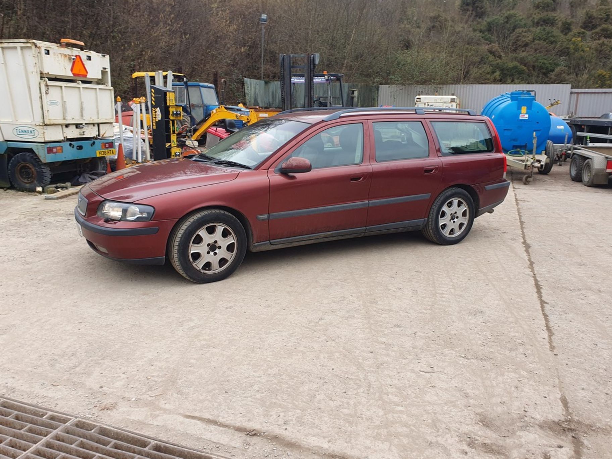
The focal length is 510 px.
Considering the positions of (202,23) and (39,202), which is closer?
(39,202)

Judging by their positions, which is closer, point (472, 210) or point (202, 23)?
point (472, 210)

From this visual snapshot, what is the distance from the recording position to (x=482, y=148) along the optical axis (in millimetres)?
6767

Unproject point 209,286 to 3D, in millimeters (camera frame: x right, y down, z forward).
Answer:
(-937, 556, 4944)

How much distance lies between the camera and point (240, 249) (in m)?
5.14

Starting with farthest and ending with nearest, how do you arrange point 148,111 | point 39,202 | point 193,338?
point 148,111 > point 39,202 > point 193,338

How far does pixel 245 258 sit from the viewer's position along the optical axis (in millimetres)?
5837

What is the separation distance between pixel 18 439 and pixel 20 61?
8.00 metres

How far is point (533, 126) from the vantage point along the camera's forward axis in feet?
42.3

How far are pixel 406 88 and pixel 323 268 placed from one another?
90.0ft

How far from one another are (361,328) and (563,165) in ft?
50.2

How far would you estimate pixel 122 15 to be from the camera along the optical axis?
61.4ft

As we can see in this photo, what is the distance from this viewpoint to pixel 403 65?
3085cm

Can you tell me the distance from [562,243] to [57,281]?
20.4 feet

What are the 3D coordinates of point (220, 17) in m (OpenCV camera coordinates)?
(-4.34, -10.77, 26.07)

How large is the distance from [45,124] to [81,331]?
6415 mm

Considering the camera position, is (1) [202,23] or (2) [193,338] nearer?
(2) [193,338]

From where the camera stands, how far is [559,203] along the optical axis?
9973 millimetres

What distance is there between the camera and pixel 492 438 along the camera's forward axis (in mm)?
2857

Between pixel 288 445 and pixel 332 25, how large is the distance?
29.9 metres

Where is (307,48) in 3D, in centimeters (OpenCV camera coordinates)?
(7, -1045, 2970)

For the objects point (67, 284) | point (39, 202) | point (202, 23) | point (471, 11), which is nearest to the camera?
point (67, 284)

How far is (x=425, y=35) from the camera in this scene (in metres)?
36.9
